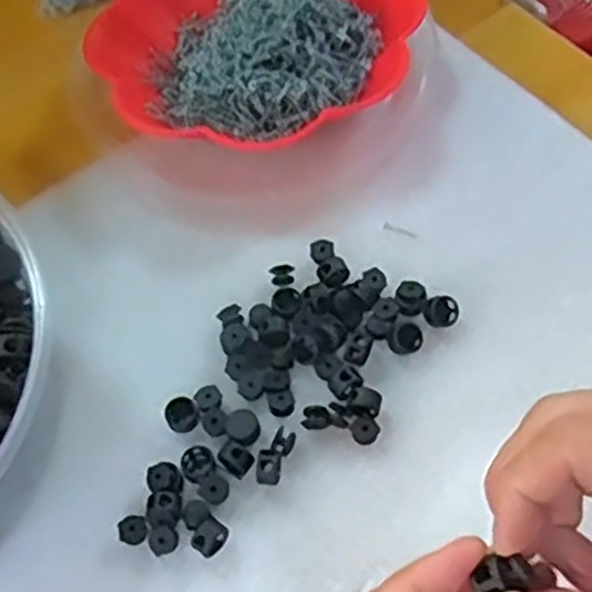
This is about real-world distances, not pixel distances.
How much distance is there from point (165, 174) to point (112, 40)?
0.347ft

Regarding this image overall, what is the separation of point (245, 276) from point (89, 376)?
0.11m

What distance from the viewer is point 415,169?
1.696 ft

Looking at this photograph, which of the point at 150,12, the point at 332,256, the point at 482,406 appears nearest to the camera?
the point at 482,406

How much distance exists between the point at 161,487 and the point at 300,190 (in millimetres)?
208

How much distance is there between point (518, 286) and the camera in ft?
1.55

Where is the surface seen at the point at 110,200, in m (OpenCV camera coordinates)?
(-0.119, -0.061, 0.518)

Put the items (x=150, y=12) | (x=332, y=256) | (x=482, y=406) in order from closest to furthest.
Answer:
(x=482, y=406) < (x=332, y=256) < (x=150, y=12)

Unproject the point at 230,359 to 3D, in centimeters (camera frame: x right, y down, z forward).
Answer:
(-3.7, 3.6, 45.1)

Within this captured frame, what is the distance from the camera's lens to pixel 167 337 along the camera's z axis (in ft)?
1.53

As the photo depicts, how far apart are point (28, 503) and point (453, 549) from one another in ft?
0.83

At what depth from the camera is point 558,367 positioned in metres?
0.44

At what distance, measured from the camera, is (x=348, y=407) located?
427mm

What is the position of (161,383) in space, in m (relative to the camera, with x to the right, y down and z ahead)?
(-0.075, 0.049, 0.450)

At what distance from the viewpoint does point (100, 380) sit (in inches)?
17.85

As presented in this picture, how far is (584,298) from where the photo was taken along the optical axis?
0.46 meters

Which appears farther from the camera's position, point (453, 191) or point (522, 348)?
point (453, 191)

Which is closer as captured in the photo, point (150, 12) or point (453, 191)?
point (453, 191)

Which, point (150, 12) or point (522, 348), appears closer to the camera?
point (522, 348)

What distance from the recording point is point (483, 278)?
47.4cm

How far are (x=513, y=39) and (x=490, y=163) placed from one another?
0.485 ft

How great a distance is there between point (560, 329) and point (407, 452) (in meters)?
0.11

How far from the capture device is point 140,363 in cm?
45.8
